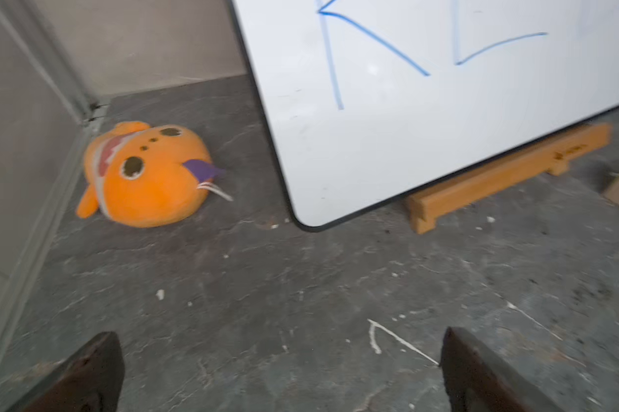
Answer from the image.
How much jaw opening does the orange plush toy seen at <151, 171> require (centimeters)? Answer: 9.7 centimeters
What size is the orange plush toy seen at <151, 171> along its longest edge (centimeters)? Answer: 13.7 centimeters
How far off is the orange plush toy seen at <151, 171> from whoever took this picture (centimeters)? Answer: 31.4 centimeters
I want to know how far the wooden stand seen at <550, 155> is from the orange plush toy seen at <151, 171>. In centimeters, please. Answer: 36.4 centimeters
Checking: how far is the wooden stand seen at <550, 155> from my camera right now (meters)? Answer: 0.296 meters
